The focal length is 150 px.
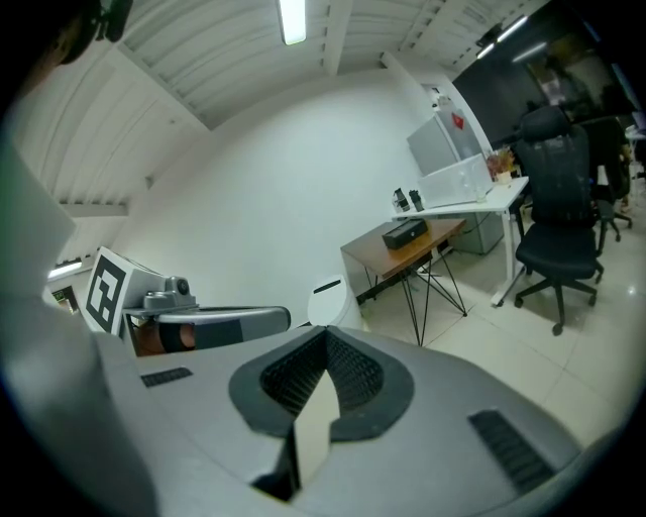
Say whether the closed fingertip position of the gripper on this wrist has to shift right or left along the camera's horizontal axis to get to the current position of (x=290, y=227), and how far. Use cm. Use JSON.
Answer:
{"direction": "left", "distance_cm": 34.8}

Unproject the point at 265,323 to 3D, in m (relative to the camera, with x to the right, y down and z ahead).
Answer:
(-0.048, 0.057, 0.115)

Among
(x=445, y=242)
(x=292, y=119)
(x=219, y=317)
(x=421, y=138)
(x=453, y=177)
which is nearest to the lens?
(x=219, y=317)

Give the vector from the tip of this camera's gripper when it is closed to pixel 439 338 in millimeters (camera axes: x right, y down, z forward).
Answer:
(819, 545, 745)

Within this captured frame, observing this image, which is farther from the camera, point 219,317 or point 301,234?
point 301,234

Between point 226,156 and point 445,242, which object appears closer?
point 226,156

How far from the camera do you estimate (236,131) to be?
1306 mm

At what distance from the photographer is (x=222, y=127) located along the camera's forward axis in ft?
4.19

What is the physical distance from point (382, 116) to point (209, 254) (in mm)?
2588

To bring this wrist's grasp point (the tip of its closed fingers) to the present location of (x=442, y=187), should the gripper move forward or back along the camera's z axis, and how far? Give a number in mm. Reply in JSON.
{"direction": "forward", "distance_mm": 747}

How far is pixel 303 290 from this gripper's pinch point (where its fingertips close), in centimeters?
160.0

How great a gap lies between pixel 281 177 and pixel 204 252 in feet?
4.00

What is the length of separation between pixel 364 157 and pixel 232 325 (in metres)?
1.83

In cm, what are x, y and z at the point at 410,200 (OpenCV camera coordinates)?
(95.5, -60.4, 153.0)

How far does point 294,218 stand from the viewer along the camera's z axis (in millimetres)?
1523

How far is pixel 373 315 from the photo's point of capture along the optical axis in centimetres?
145.2

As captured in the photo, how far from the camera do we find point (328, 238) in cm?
158.4

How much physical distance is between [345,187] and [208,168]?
1.56 m

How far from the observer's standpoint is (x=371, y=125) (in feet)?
4.61

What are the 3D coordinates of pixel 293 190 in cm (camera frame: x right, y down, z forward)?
(-32.2, -65.3, 147.4)

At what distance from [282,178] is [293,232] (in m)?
0.58

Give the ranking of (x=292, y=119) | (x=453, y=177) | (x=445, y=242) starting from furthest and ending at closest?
(x=445, y=242) > (x=292, y=119) > (x=453, y=177)

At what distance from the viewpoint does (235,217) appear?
146.9 centimetres

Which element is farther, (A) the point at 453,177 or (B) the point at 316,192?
(B) the point at 316,192

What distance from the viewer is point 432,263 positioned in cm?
162.4

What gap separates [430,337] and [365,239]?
0.95 metres

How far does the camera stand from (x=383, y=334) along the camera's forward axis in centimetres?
117.8
